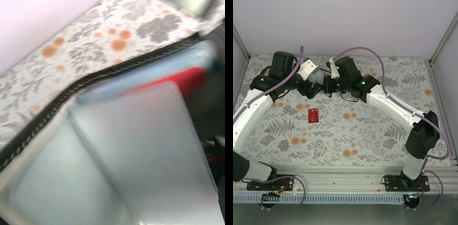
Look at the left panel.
- side offset the red credit card @ x=186, y=78: 1.0 in right
- tool tip to the red credit card @ x=186, y=78 along axis: 0.6 in
